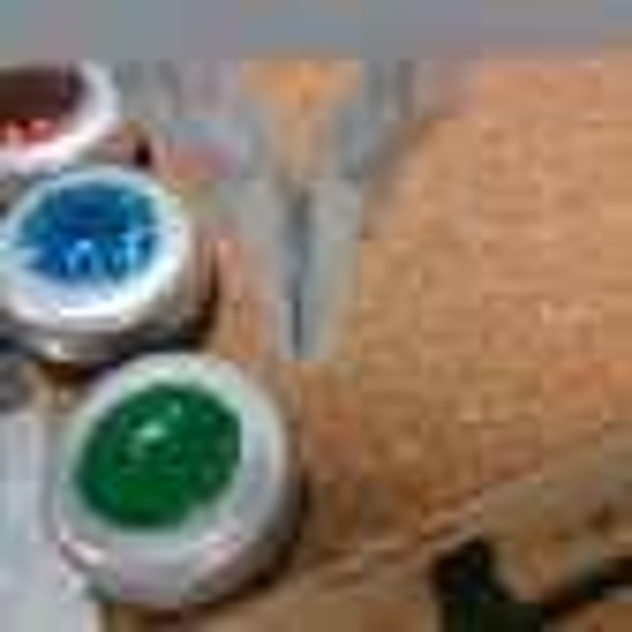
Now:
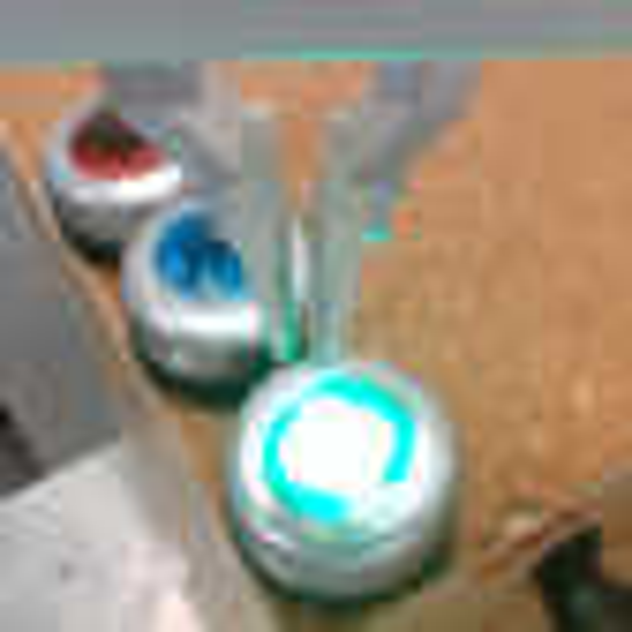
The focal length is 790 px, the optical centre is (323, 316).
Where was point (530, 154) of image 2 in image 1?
[478, 134]
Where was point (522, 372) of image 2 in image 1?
[410, 379]
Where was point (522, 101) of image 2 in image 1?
[485, 72]
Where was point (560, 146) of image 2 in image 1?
[513, 127]
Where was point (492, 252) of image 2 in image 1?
[411, 243]
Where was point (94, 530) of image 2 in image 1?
hidden
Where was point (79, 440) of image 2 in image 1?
hidden
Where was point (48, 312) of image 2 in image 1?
hidden
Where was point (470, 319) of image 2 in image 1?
[369, 316]
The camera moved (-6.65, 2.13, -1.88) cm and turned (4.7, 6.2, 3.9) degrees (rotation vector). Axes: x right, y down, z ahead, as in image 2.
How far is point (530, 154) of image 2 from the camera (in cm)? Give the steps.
In image 1: (478, 134)
Lens distortion: small
With the camera's turn undone = (478, 134) rotated by (-4.7, -6.2, -3.9) degrees = (379, 196)
Shift in x = 379 - 530 = -151 px
Pixels from centre = 379 - 323 = 56 px
Depth = (focal length · move right - pixels from centre · move ahead) / shift = (790 · (-6.65) - 56 · (-1.88)) / (-151) = (-5253.5 - (-105.28)) / (-151) = -5148.22 / (-151) = 34.1 cm
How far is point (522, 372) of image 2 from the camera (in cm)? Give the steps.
In image 1: (410, 379)
Lens distortion: small
With the camera's turn undone = (410, 379) rotated by (-4.7, -6.2, -3.9) degrees = (331, 441)
Shift in x = 331 - 522 = -191 px
Pixels from centre = 331 - 323 = 8 px
Depth = (focal length · move right - pixels from centre · move ahead) / shift = (790 · (-6.65) - 8 · (-1.88)) / (-191) = (-5253.5 - (-15.04)) / (-191) = -5238.46 / (-191) = 27.4 cm
